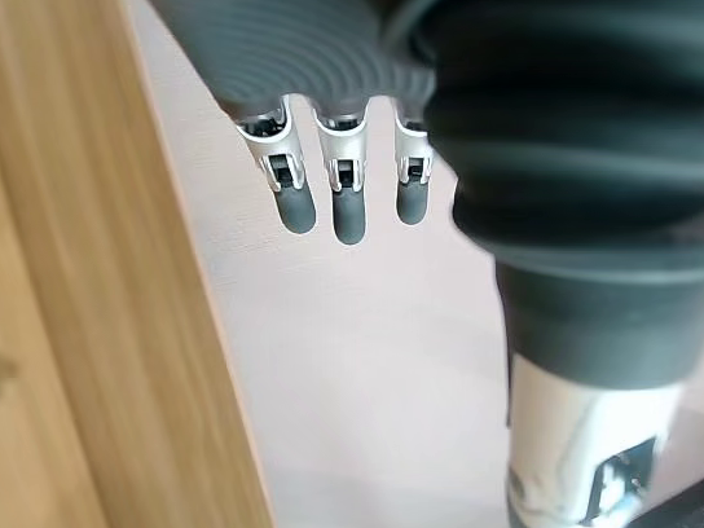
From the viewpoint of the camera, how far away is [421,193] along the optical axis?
169mm

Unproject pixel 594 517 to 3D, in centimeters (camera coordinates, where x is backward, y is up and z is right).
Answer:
(-7.7, -5.3, 5.1)

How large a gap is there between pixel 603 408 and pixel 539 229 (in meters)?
0.034

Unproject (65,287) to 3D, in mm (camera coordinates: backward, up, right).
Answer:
(-166, -10, -117)

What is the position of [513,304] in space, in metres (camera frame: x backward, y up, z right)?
(-0.069, -0.007, 0.029)

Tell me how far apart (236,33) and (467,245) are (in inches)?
9.84

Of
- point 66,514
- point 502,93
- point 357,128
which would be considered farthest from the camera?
point 66,514

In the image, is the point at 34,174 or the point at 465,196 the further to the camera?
the point at 34,174

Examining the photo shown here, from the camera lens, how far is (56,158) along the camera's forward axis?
17.0 cm

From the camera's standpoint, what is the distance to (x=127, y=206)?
0.176 metres

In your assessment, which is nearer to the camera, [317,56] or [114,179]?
[317,56]

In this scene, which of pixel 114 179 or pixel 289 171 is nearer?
pixel 289 171

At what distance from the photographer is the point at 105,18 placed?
0.585 ft

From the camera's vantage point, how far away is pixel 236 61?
80 millimetres

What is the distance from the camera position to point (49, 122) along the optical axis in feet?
0.560

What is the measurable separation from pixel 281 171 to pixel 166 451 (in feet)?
0.425

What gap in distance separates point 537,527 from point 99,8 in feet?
0.800

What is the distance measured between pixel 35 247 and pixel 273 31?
0.150m

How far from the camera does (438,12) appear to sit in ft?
0.184

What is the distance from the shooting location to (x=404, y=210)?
0.179 meters

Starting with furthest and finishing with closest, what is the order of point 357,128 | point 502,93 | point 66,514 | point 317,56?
point 66,514 > point 357,128 > point 317,56 > point 502,93

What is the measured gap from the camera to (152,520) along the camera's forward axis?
16.6 cm

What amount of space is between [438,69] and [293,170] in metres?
0.092
